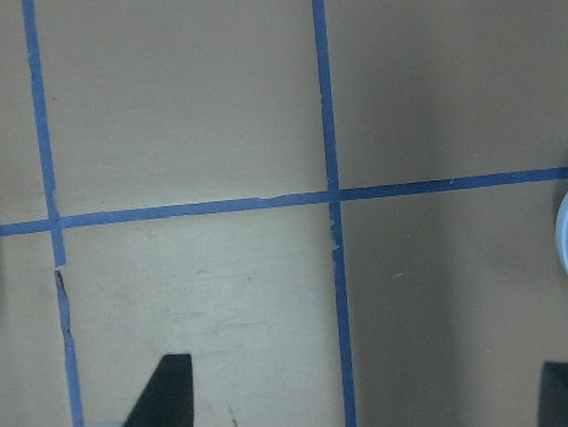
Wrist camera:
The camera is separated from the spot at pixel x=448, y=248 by 19.4 in.
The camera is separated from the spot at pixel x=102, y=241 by 19.8 in.
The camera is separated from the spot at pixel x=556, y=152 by 18.8 in.
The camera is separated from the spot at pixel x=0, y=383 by 20.7 in.
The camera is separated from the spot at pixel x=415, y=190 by 19.2 in.
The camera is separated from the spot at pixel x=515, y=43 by 18.4 in.
